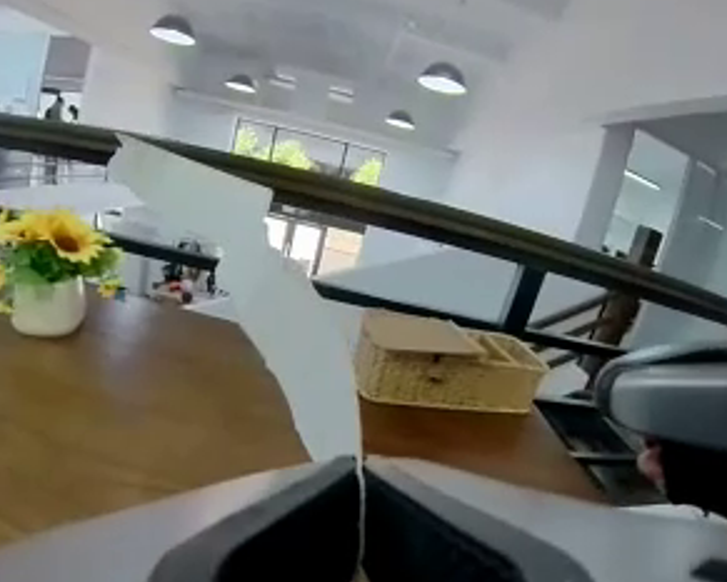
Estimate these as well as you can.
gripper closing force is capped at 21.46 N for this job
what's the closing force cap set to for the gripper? 21.46 N
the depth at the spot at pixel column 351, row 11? about 4.49 m
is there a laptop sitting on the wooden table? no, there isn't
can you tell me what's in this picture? a gripper holds a torn piece of white paper over a wooden table with a woven basket and a white pot of yellow flowers, in a bright room with hanging lamps.
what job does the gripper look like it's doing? picking up or moving torn paper
